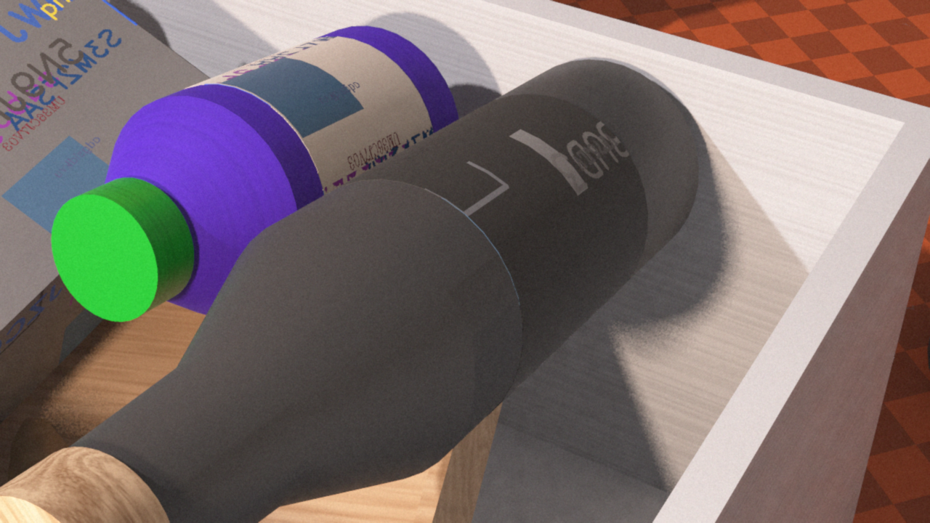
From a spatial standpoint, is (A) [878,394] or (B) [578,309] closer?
(B) [578,309]

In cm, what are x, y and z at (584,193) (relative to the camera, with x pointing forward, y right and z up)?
(34.5, 2.8, 1.6)

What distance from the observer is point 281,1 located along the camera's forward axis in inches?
18.31

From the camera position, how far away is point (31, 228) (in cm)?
38.9

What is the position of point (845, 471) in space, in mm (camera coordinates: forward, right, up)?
(419, 108, -59)

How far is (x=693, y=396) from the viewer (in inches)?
18.47

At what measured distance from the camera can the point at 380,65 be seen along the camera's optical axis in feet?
1.287

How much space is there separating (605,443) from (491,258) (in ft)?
0.694

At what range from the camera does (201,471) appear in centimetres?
24.4

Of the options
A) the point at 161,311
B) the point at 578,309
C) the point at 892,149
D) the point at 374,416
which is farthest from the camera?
the point at 161,311

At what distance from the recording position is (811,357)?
12.14 inches

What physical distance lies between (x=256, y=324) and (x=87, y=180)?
5.80 inches

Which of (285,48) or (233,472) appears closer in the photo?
(233,472)

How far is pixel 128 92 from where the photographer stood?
41.9 cm

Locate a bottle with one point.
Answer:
(391, 310)

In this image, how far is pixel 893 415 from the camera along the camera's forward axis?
21.01 inches

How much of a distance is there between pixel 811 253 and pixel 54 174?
209mm

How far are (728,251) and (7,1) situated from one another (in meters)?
0.218
